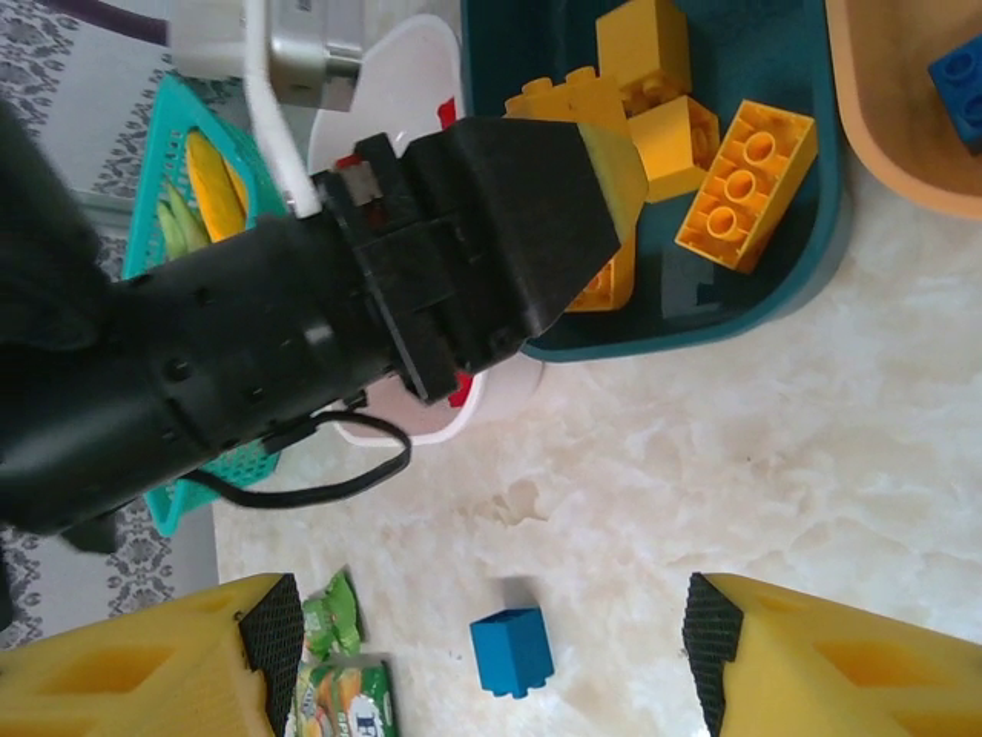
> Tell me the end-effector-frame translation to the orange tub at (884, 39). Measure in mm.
Measured from the fingertips in the gripper frame, the orange tub at (884, 39) lies 143 millimeters right, 88 millimeters up and 180 millimeters forward.
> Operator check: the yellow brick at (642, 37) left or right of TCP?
With respect to the fingers, the yellow brick at (642, 37) is located on the right.
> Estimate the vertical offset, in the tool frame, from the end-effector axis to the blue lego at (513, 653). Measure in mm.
The TCP, moving up or down in the gripper's own frame to center on the blue lego at (513, 653), needs to go 217 millimeters down.
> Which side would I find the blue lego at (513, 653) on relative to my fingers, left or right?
Relative to my fingers, the blue lego at (513, 653) is on my right.
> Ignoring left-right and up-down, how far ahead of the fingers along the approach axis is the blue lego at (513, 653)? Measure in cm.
Along the gripper's pointing direction, the blue lego at (513, 653) lies ahead of the fingertips by 16.9 centimeters.
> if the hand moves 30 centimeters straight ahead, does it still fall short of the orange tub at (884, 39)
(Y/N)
N
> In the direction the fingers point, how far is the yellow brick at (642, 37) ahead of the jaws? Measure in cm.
The approach-axis offset between the TCP and the yellow brick at (642, 37) is 24.4 centimeters.
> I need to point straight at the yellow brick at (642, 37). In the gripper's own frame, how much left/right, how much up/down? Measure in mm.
To center the yellow brick at (642, 37) on the tool axis, the gripper moves 69 millimeters right and 92 millimeters up.
